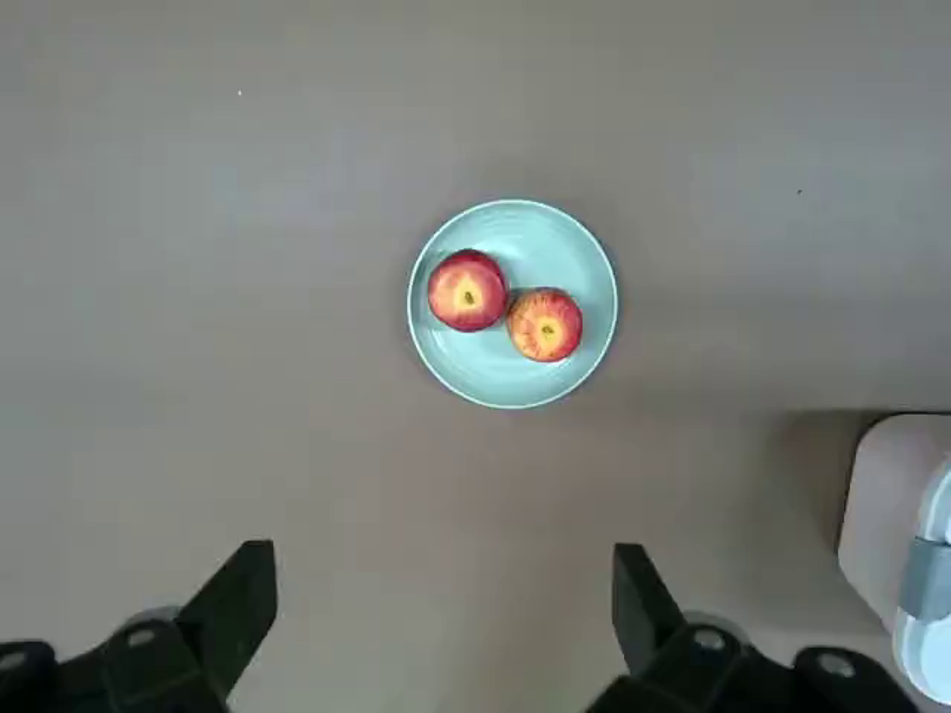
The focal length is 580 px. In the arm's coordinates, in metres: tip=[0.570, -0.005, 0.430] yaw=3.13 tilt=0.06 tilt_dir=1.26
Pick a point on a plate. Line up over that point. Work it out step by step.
Plate: pixel (513, 372)
Spot straight below the gripper: (484, 337)
Gap right in the image ≈ 0.029 m
Gap up in the image ≈ -0.035 m
Image right, in the arm's axes = (cos(yaw), sin(yaw)) = (cos(3.13), sin(3.13)) = (-1.000, 0.012)
Image up, in the arm's axes = (-sin(yaw), cos(yaw)) = (-0.012, -1.000)
Move = gap right * image right + gap up * image up = 0.029 * (-1.000, 0.012) + (-0.035) * (-0.012, -1.000) = (-0.029, 0.035) m
Goal = tip + move = (0.570, -0.005) + (-0.029, 0.035) = (0.541, 0.030) m
Length of the move = sqrt((-0.029)^2 + 0.035^2) = 0.045 m
Lined up before the move (within 0.02 m)? 0.045 >= 0.02, so no
